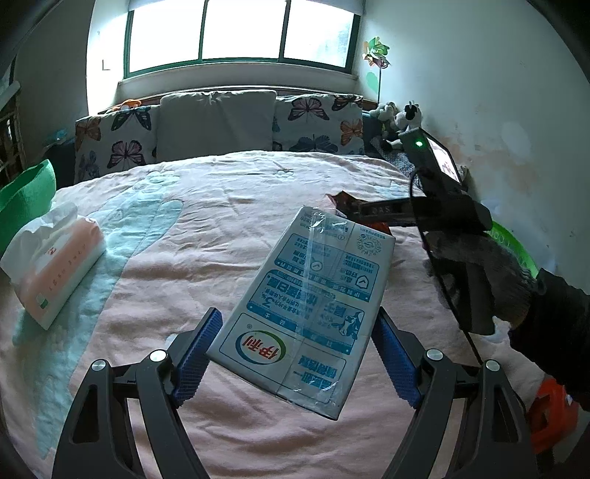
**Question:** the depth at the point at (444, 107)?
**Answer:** ~92.4 centimetres

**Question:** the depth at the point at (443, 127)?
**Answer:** ~99.7 centimetres

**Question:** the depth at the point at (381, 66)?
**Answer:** ~106.3 centimetres

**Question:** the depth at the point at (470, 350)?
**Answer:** ~18.6 centimetres

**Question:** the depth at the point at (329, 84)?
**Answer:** ~159.2 centimetres

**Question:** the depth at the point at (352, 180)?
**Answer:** ~44.5 centimetres

